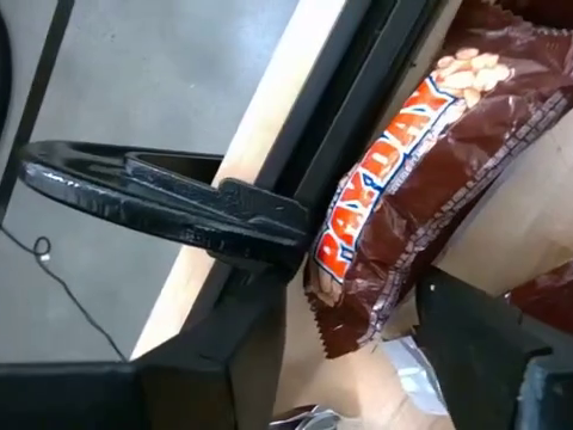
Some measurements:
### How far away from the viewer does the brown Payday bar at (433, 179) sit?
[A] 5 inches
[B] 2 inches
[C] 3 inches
C

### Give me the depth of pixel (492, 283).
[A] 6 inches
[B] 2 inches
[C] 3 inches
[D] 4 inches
D

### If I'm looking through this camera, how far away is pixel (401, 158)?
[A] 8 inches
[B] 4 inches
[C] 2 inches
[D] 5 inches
B

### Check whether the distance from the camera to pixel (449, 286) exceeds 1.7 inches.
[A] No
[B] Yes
B

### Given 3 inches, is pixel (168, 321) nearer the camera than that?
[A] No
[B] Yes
A

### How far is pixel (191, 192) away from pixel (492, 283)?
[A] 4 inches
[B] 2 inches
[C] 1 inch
A

